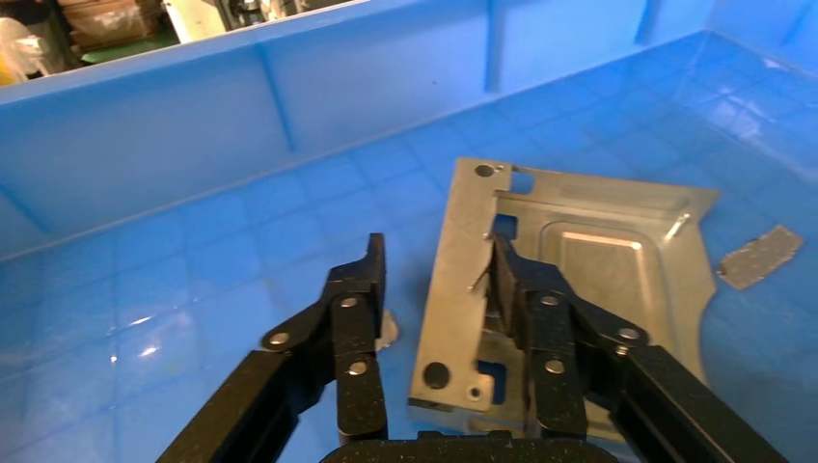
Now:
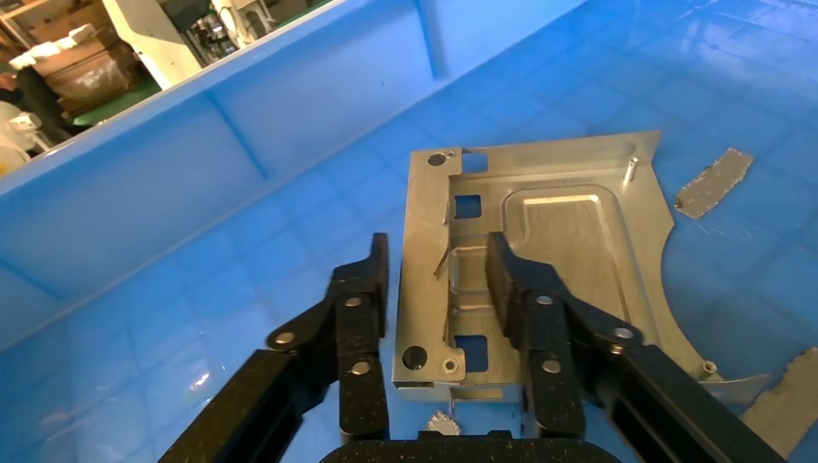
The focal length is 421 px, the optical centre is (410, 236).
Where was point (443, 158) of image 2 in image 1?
[491, 171]
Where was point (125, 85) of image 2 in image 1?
[143, 33]
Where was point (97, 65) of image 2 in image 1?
[120, 7]
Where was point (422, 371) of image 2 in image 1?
[442, 393]
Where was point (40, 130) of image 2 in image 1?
[45, 57]
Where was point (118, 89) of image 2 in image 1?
[134, 35]
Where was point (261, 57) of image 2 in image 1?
[324, 23]
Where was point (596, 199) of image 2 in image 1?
[638, 247]
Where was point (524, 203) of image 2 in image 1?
[563, 235]
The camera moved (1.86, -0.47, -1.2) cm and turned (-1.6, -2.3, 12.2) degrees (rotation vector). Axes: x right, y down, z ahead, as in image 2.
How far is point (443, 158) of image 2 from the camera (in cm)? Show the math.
In image 1: (491, 171)
Lens distortion: small
With the camera's turn undone = (491, 171) rotated by (1.6, 2.3, -12.2) degrees = (492, 141)
Parallax in x = 492 − 443 = 49 px
Pixels from centre = 492 − 410 = 82 px
Depth = (focal length × move right − pixels from centre × move ahead) / parallax = (421 × 1.86 − 82 × (-1.2)) / 49 = (783.06 − (-98.4)) / 49 = 881.46 / 49 = 18.0 cm
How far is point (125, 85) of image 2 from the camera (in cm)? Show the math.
In image 1: (143, 33)
Lens distortion: small
With the camera's turn undone = (143, 33) rotated by (1.6, 2.3, -12.2) degrees = (126, 83)
Parallax in y = 83 − 85 = -2 px, too small to triangulate
Depth by eye ≈ 167.6 cm
